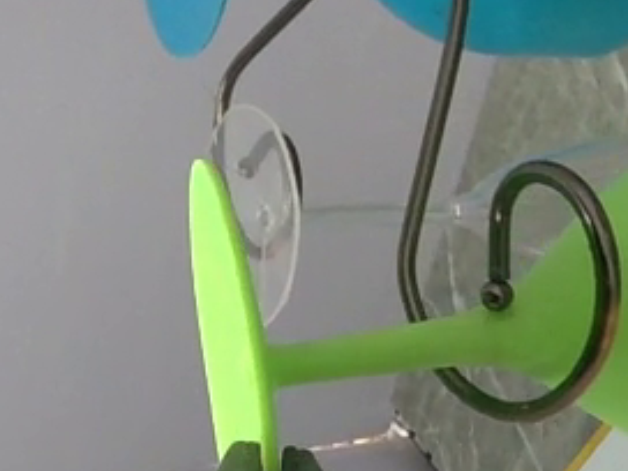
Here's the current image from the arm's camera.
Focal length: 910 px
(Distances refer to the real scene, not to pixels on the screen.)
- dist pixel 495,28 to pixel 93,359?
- 42.5 cm
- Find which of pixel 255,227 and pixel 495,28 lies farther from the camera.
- pixel 495,28
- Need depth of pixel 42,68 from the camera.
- 53.9 cm
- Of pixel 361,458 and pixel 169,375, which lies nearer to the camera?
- pixel 169,375
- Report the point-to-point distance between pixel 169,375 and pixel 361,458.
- 20.6 cm
